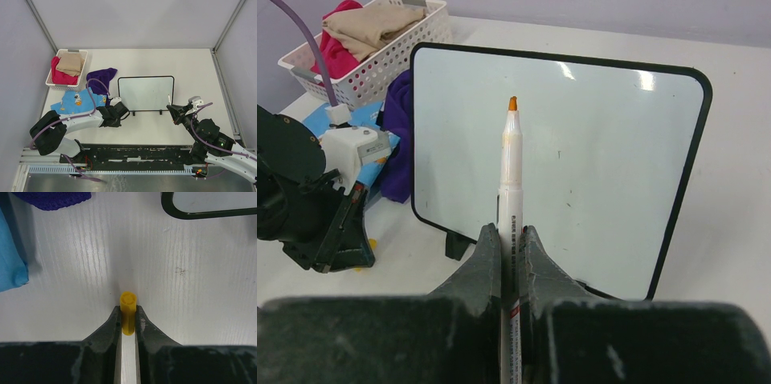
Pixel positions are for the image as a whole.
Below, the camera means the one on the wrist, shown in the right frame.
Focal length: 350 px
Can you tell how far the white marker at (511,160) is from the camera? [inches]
5.1 in.

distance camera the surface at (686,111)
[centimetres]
25.1 cm.

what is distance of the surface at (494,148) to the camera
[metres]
0.349 m.

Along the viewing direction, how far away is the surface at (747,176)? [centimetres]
41.2 cm.

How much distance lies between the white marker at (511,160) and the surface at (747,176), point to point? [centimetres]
39.9 cm.

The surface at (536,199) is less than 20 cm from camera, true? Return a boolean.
False

